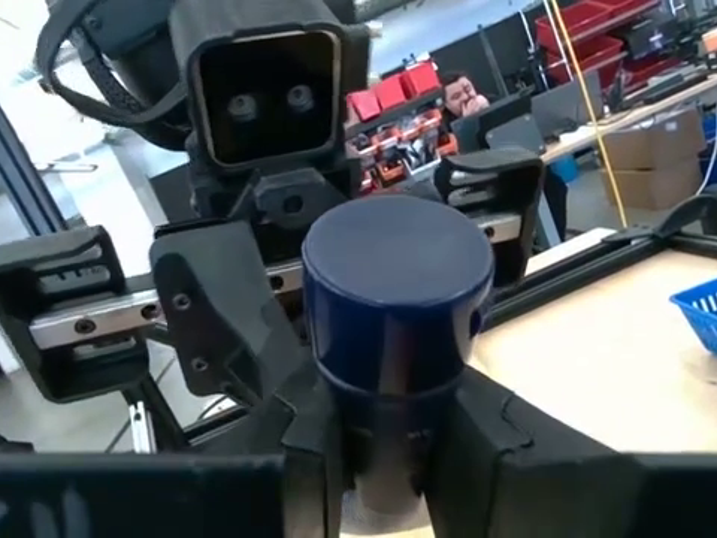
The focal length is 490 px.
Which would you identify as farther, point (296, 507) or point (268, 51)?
point (268, 51)

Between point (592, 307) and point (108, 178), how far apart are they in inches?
173.03

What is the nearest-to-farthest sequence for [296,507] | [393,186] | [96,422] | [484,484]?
[296,507] → [484,484] → [393,186] → [96,422]

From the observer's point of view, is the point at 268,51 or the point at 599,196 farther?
the point at 599,196

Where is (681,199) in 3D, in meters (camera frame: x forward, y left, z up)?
(3.145, -2.006, 0.432)

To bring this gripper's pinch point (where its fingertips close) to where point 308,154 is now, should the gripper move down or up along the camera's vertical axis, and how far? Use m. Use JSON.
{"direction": "up", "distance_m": 0.060}

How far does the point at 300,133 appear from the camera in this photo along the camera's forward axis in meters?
0.167

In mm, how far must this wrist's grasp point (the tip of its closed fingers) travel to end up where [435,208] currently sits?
44

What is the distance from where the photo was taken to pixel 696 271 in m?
0.592

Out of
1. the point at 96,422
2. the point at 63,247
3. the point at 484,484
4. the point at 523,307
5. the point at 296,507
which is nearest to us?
the point at 296,507

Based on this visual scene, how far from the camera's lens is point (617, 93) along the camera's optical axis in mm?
2480

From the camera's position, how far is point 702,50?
8.286 feet

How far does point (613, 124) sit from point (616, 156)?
128.0 centimetres

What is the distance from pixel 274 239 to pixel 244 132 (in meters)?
0.037

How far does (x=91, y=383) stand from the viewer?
0.159m

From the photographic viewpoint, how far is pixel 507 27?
13.976ft

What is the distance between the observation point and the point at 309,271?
0.067 metres

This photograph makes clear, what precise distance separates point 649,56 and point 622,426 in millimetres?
4993

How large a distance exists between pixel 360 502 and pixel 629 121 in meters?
2.578

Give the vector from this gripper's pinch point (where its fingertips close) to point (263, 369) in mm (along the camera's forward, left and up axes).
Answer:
(7, 26, -5)

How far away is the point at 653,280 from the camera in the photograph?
616mm

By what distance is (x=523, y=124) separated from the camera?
87.55 inches

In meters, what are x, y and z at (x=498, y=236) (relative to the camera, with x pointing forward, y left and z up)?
(0.183, -0.051, 0.012)

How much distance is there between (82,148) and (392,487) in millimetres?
4723

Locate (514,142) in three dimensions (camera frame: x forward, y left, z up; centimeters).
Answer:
(223.2, -69.6, 56.7)

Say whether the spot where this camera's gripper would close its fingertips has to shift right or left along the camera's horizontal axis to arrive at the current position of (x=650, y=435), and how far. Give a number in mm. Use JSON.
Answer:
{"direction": "right", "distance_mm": 223}

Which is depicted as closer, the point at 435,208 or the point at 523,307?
the point at 435,208
